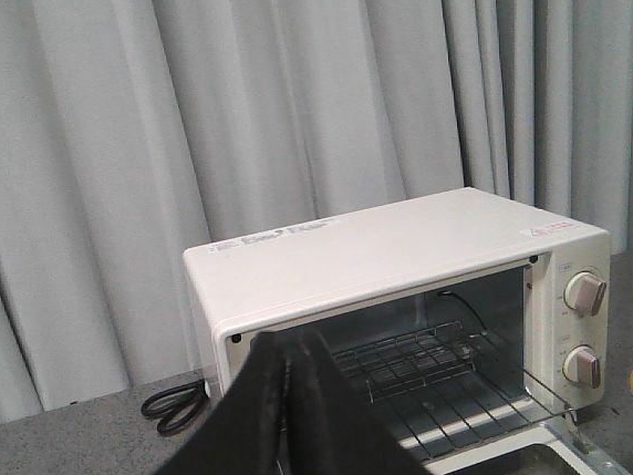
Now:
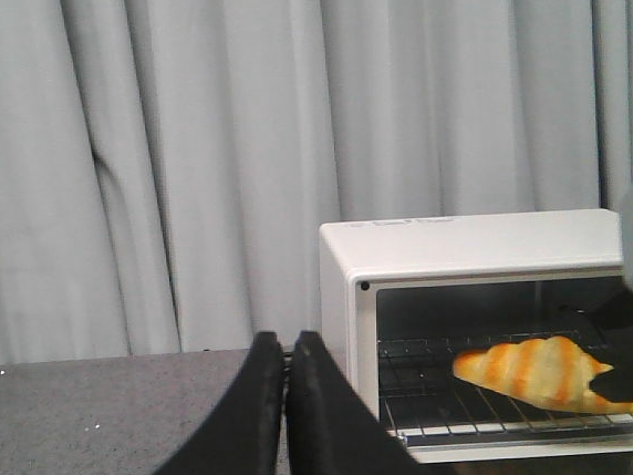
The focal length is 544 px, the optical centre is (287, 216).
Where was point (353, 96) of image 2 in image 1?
[201, 94]
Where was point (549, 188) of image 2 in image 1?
[413, 166]
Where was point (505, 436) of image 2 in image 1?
hidden
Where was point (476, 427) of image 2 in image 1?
hidden
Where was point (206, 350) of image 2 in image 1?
[73, 403]
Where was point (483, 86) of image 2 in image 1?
[337, 71]
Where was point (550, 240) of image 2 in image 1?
[423, 242]
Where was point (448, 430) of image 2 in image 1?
hidden
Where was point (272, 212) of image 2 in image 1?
[128, 234]
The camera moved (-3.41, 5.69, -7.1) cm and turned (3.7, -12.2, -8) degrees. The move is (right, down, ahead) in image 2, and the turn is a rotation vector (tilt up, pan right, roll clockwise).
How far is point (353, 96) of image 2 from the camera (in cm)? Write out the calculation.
In image 1: (201, 94)
Lens distortion: small
Corrected for the turn = (201, 94) rotated by (-3.7, 12.2, 8) degrees = (333, 129)
Disparity in y = 129 - 96 = 33 px
Pixels from centre = 129 - 216 = -87 px
Depth = (focal length · move down - pixels from centre · move ahead) / disparity = (544 · 5.69 - (-87) · (-7.1)) / 33 = (3095.36 - 617.7) / 33 = 2477.66 / 33 = 75.1 cm
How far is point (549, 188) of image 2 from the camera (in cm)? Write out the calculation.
In image 1: (413, 166)
Lens distortion: small
Corrected for the turn = (413, 166) rotated by (-3.7, 12.2, 8) degrees = (546, 227)
Disparity in y = 227 - 188 = 39 px
Pixels from centre = 227 - 216 = 11 px
Depth = (focal length · move down - pixels from centre · move ahead) / disparity = (544 · 5.69 - 11 · (-7.1)) / 39 = (3095.36 - (-78.1)) / 39 = 3173.46 / 39 = 81.4 cm
